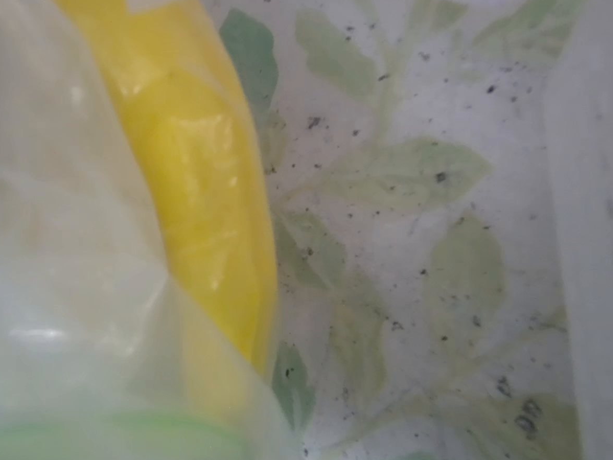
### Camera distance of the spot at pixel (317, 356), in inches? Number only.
5.6

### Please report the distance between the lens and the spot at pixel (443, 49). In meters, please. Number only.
0.151

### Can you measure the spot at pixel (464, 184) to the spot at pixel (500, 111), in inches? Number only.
1.0

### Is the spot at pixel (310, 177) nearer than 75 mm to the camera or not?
no

